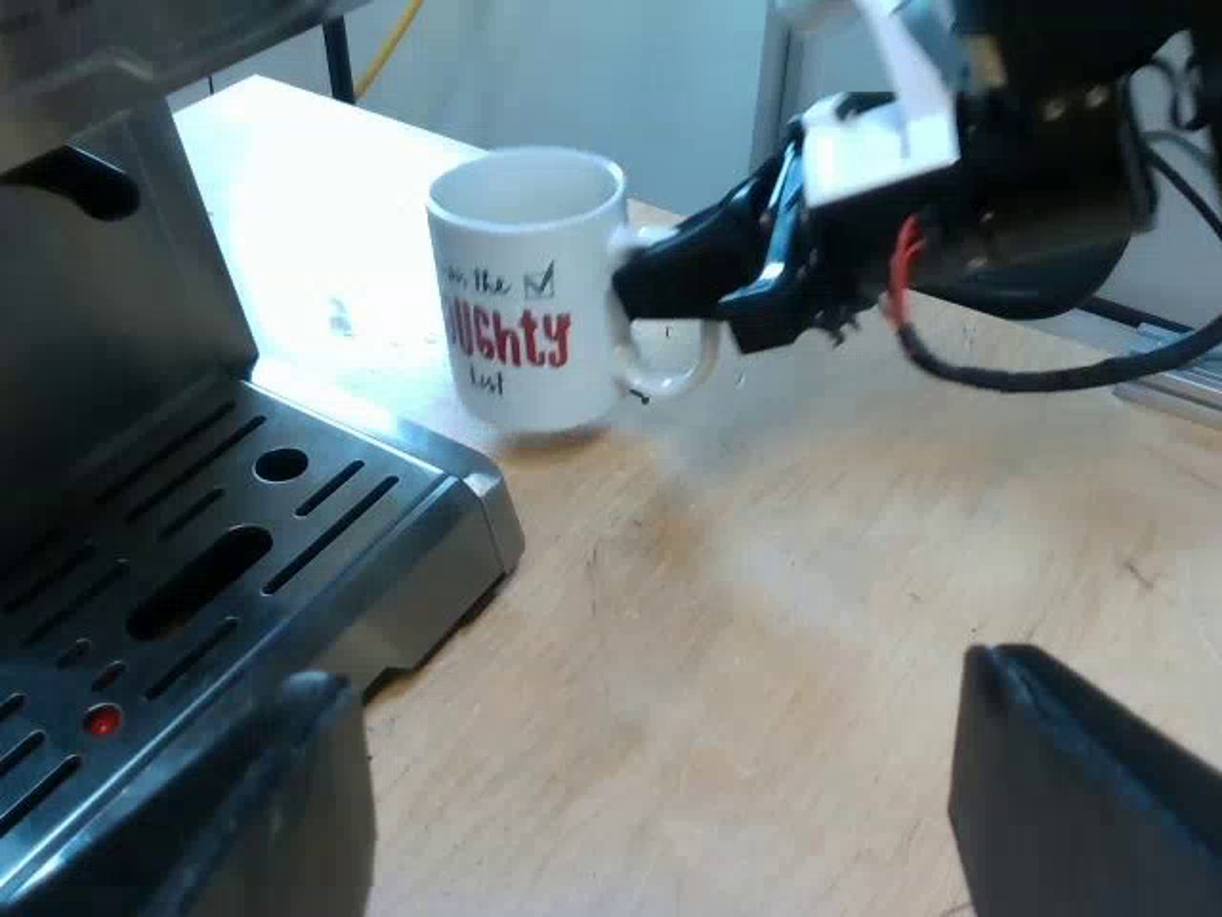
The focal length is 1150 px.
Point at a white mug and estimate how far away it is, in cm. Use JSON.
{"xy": [506, 333], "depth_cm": 45.9}
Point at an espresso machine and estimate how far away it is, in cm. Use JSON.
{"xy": [226, 558], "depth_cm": 39.3}
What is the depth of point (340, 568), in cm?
38.4
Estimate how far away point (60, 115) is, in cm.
24.0
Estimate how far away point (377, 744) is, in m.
0.402
